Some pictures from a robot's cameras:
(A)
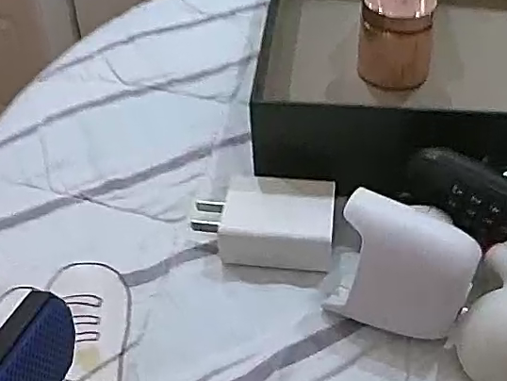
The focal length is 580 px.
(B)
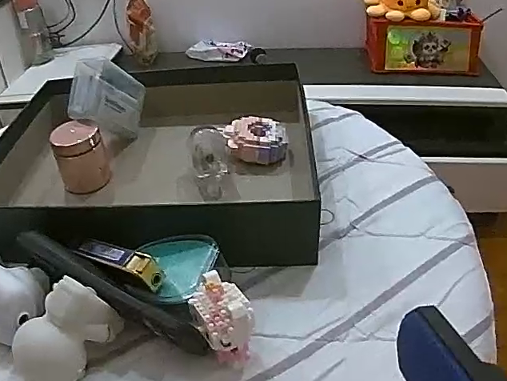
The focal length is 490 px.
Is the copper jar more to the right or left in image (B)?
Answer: Left.
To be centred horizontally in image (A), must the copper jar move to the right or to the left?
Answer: Left.
